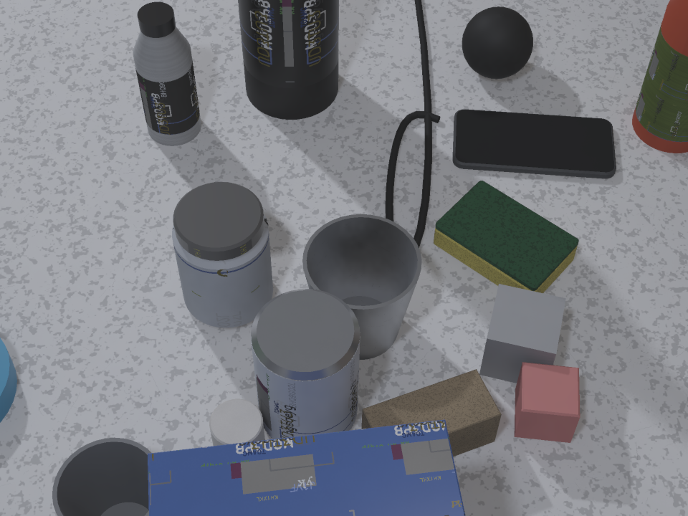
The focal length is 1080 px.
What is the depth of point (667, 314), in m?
0.871
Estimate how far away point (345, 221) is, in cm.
81.5
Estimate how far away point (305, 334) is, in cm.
72.6
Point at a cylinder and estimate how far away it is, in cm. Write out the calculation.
Pixel: (236, 423)
Edges: (209, 424), (262, 418)
Size in pixels = √((262 − 209)² + (424 − 418)²) = 53 px
Real size ≈ 3.8 cm
Distance = focal length × real size ÷ size in pixels = 1080 × 3.8 ÷ 53 = 77.4 cm
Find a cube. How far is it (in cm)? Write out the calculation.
Pixel: (521, 332)
Edges: (513, 382), (533, 291)
Size in pixels = √((533 − 513)² + (382 − 291)²) = 93 px
Real size ≈ 7.2 cm
Distance = focal length × real size ÷ size in pixels = 1080 × 7.2 ÷ 93 = 83.6 cm
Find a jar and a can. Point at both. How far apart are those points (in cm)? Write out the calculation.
Jar: pixel (223, 254), depth ≈ 78.2 cm
Can: pixel (306, 363), depth ≈ 71.2 cm
Difference across the image ≈ 9.6 cm
Depth difference = 78.2 − 71.2 = 7.0 cm
Straight-line distance = √(difference across the image² + depth difference²) = √(9.6² + 7.0²) = 11.9 cm
